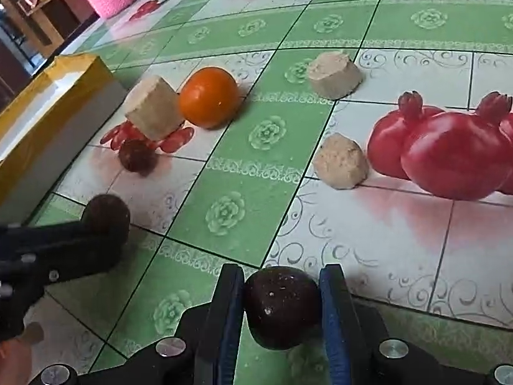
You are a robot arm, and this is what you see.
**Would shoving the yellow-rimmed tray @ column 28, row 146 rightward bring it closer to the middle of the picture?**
yes

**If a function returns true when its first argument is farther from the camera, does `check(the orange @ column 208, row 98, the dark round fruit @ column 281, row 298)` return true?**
yes

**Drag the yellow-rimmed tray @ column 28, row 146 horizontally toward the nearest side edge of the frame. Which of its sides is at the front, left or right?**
left

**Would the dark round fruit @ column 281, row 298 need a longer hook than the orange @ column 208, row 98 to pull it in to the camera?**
no

